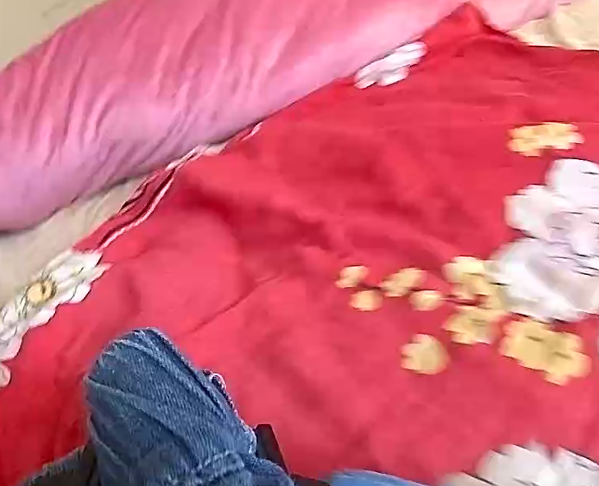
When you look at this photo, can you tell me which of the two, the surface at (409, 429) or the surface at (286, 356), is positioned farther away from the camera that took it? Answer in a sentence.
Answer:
The surface at (286, 356) is the farther one.
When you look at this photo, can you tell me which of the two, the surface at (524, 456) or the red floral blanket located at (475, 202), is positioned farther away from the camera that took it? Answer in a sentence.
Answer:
The red floral blanket located at (475, 202) is the farther one.
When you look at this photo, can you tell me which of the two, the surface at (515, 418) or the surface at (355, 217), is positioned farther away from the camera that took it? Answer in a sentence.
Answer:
The surface at (355, 217) is the farther one.
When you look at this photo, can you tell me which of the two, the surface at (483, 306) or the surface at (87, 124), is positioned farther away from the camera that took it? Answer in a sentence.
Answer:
The surface at (87, 124) is the farther one.
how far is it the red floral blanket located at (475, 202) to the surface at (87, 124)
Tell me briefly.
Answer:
~385 mm
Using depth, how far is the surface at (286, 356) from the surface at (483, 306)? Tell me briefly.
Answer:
~113 mm
